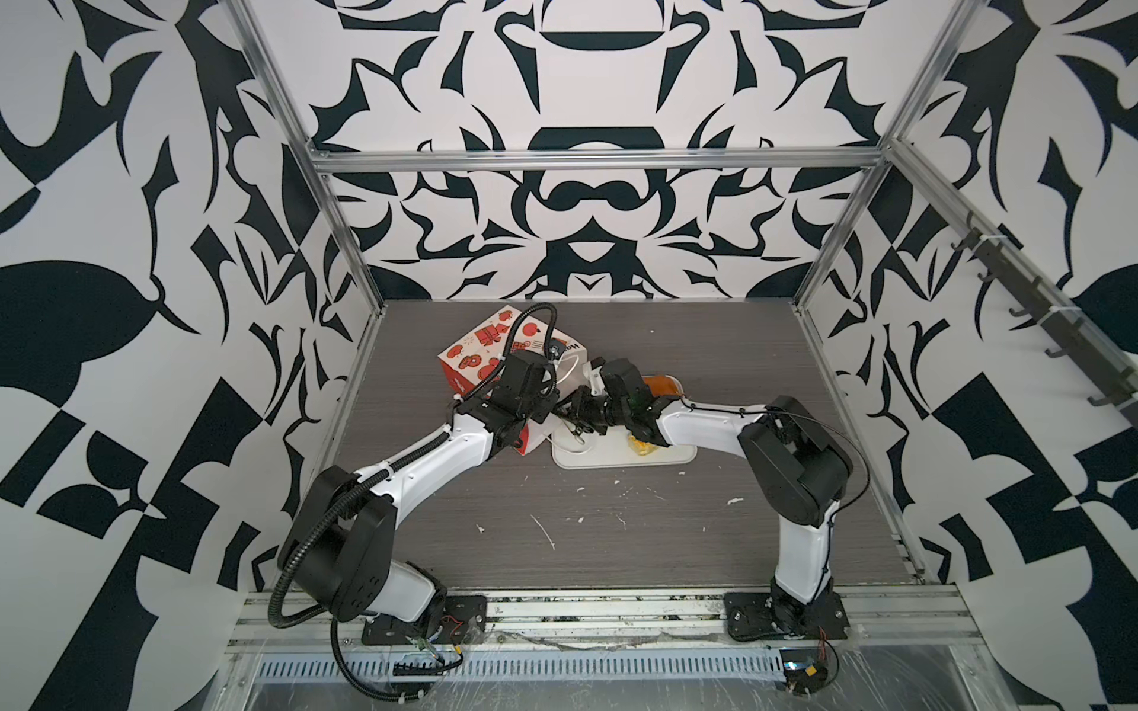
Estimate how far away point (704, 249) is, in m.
1.166
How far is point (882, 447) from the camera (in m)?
0.957
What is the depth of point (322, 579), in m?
0.428
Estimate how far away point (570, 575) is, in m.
0.799
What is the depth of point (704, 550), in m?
0.826
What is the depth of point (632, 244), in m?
1.147
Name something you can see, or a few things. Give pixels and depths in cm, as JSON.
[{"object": "aluminium cage frame", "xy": [881, 155], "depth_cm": 93.4}]
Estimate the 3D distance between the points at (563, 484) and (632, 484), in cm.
14.0
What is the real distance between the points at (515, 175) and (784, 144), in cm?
57.9
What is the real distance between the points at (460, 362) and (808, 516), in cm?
69.9
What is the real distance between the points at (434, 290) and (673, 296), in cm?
67.3
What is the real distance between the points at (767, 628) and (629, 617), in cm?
22.4
